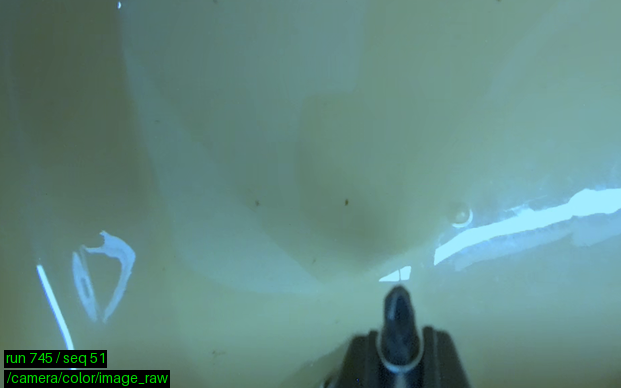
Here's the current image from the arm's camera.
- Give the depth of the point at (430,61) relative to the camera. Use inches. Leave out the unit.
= 3.7
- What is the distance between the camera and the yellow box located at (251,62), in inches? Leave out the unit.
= 4.1
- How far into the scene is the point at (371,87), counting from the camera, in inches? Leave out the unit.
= 4.0
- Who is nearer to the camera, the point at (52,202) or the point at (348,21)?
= point at (348,21)
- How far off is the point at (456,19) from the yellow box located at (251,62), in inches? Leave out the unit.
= 1.8
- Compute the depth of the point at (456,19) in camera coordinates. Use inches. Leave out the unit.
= 3.5
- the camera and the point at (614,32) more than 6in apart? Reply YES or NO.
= NO
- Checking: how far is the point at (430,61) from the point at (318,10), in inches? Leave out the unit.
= 1.1
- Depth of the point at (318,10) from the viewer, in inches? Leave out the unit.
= 3.7
